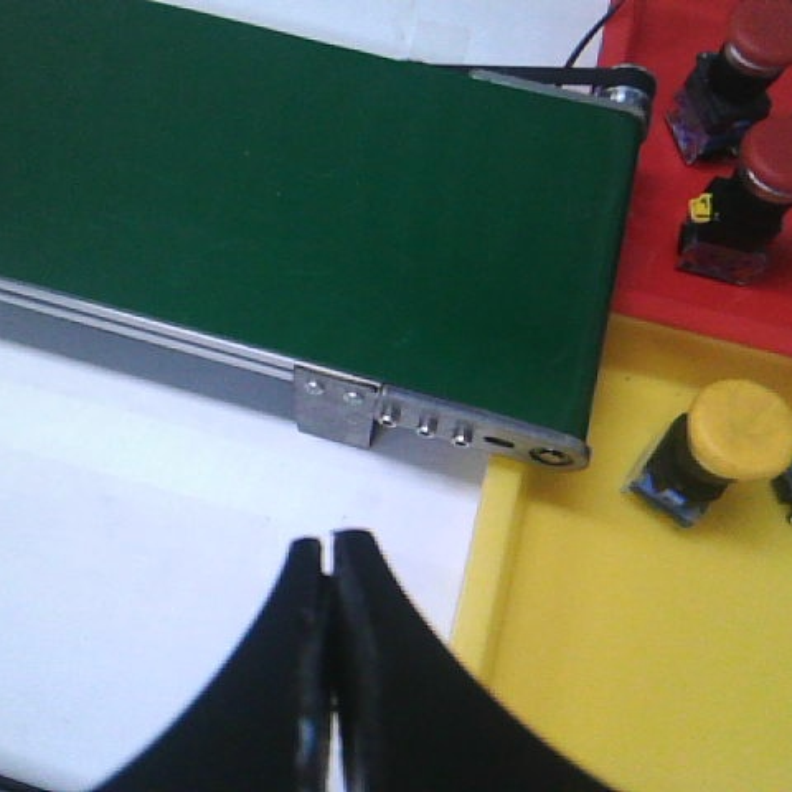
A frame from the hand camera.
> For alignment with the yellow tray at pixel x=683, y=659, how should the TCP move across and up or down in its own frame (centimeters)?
right: 14.0, down: 15.1
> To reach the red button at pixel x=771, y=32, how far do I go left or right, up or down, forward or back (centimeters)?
right: 19.2, up: 8.6, forward: 29.5
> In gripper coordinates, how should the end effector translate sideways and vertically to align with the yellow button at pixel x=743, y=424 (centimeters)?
right: 14.4, down: 4.7
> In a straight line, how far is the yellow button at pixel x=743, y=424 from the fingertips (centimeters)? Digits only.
22.7
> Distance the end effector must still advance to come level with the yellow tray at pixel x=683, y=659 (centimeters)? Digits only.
17.2
